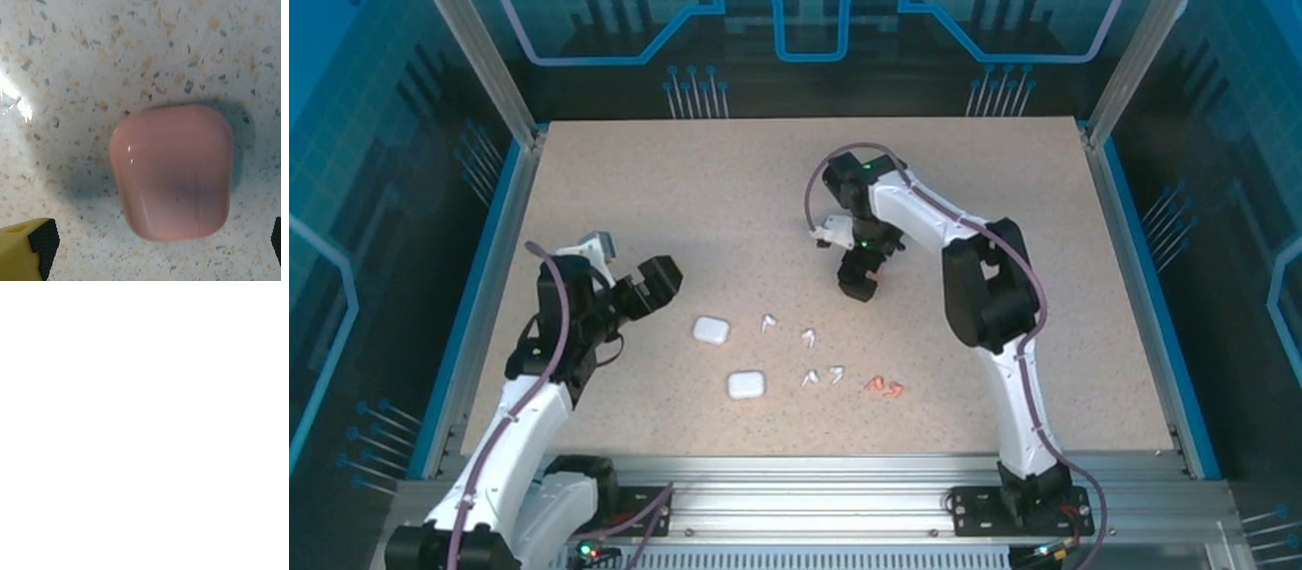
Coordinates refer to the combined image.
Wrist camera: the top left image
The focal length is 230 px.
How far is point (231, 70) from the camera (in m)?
0.082
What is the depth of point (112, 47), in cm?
7.6
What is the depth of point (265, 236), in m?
0.132
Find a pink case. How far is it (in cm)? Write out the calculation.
Pixel: (171, 172)
Edges: (115, 180), (232, 166)
Size in pixels = √((232 − 115)² + (180 − 166)²) = 118 px
Real size ≈ 4.5 cm
Distance from the camera = focal length × real size ÷ size in pixels = 230 × 4.5 ÷ 118 = 8.8 cm
